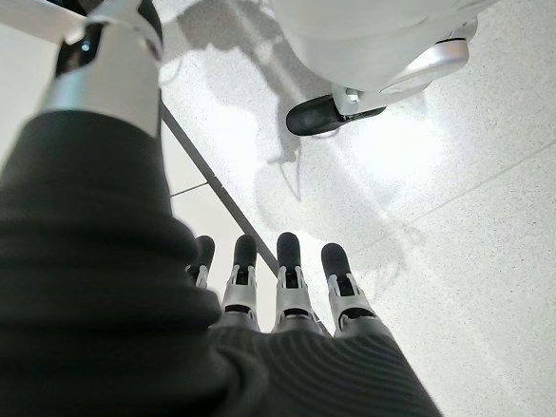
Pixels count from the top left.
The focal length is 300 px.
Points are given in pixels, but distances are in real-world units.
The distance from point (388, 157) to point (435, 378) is 479 mm.
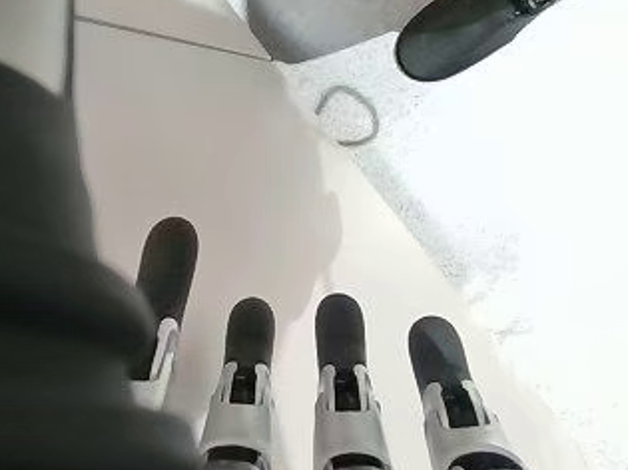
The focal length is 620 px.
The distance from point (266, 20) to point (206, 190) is 435 mm.
